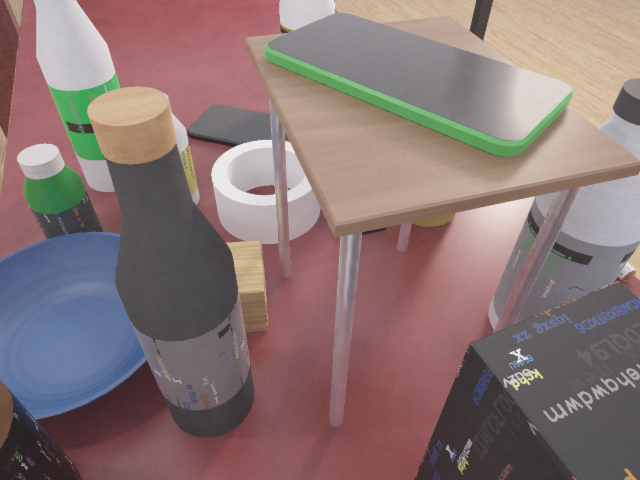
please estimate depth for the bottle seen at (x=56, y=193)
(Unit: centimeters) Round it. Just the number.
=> 39
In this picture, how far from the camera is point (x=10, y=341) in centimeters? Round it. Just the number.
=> 37
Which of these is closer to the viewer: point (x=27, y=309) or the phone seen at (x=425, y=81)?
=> phone seen at (x=425, y=81)
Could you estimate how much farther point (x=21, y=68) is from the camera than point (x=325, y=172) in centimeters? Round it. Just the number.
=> 51
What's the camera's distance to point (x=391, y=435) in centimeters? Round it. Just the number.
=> 33
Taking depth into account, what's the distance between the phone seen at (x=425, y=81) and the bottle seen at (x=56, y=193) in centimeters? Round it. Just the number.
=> 30
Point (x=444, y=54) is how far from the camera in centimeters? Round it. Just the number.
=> 27
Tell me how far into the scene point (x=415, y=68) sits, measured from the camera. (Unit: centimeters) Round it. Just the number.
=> 25
